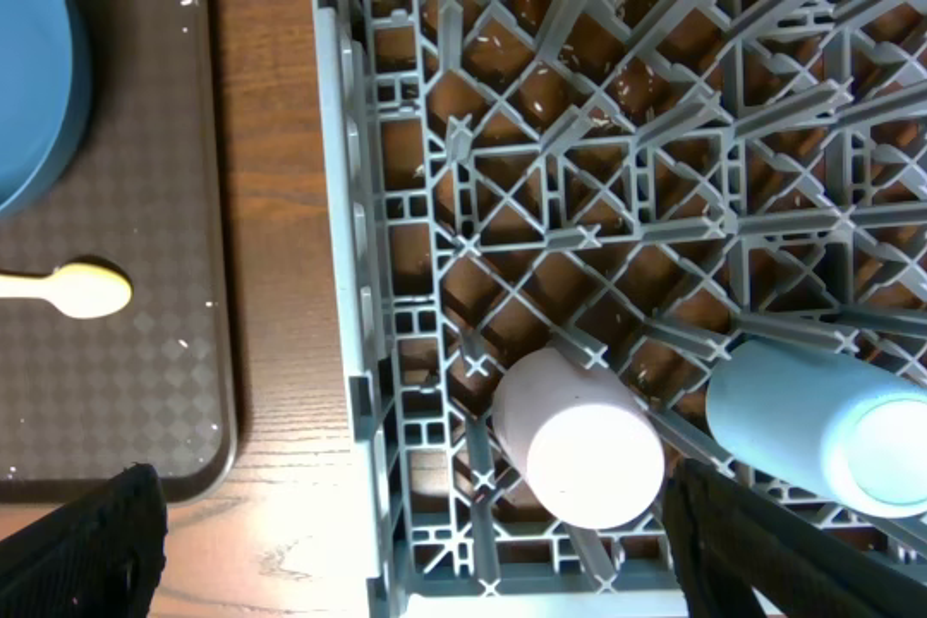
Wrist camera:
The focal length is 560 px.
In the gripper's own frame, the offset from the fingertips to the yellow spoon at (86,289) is 7.9 in left, 2.5 in down and 9.8 in forward.
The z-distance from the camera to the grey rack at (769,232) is 11.8 in.
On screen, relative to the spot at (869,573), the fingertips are higher.
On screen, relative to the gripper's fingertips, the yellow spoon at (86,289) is higher.
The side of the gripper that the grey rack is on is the right.
